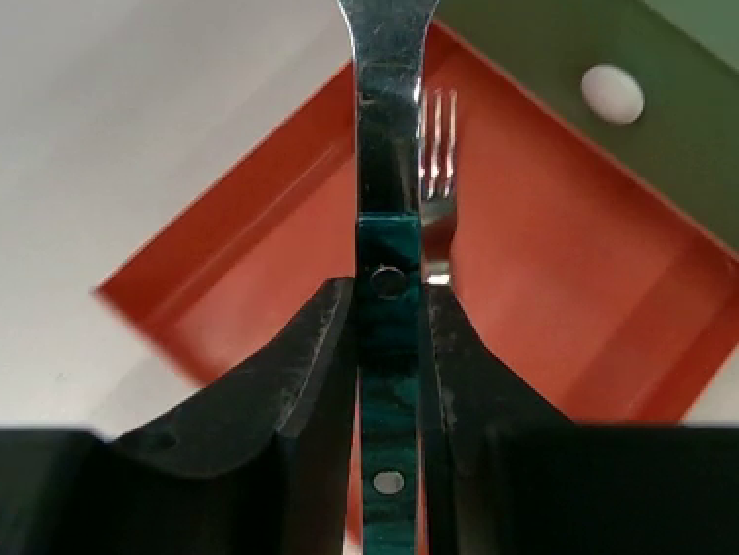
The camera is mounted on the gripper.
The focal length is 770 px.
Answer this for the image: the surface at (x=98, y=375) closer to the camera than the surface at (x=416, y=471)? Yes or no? no
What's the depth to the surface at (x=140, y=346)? 15.1 in
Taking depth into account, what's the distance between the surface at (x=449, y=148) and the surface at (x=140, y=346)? 7.0 in
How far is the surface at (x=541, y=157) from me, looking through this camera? 13.5 in
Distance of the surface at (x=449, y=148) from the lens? 13.3 in
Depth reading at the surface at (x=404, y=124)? 5.1 in
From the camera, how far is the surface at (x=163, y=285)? 12.4 in
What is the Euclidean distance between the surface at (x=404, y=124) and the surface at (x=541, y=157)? 9.0 in
